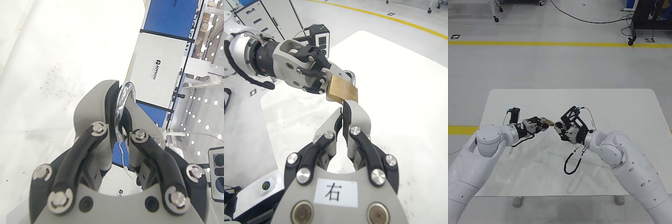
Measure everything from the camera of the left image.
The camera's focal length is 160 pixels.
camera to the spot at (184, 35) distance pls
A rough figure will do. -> About 2.8m
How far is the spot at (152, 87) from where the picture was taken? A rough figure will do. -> About 3.2m
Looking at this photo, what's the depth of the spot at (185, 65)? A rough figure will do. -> About 2.9m
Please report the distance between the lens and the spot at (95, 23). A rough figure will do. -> About 0.3m
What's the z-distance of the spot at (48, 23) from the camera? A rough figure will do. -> About 0.2m
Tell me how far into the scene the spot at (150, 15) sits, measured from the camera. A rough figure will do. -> About 2.9m
